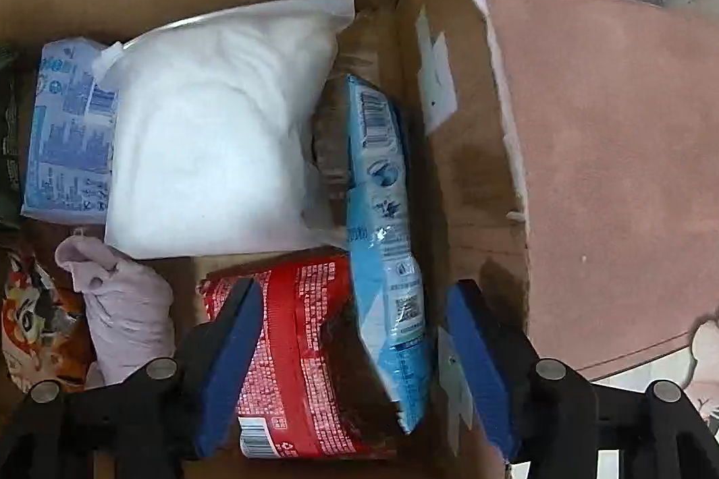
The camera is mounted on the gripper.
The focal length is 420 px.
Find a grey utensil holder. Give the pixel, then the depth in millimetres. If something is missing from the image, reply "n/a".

n/a

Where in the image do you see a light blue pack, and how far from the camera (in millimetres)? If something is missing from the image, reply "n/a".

(388, 236), 158 millimetres

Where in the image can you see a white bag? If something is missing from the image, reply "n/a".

(216, 135)

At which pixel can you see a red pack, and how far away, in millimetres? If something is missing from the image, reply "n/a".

(304, 364), 157 millimetres

